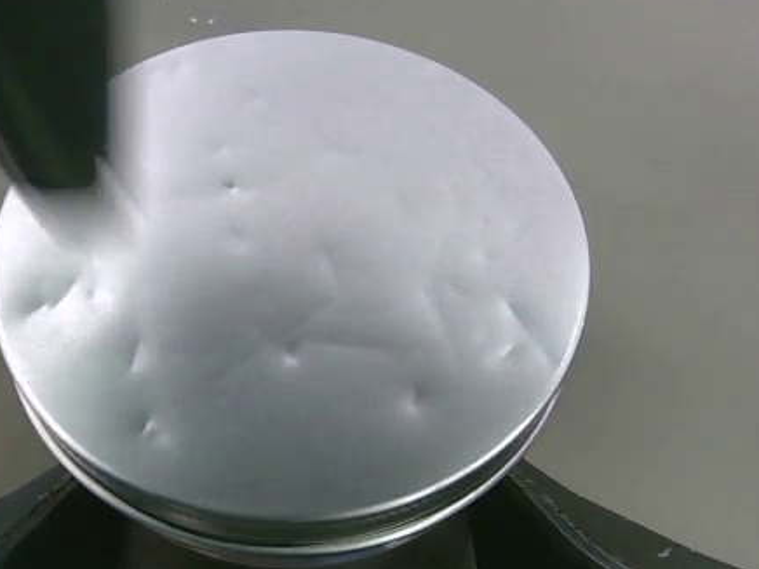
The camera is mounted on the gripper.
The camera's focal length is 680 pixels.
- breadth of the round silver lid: 8 cm.
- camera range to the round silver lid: 9 cm.
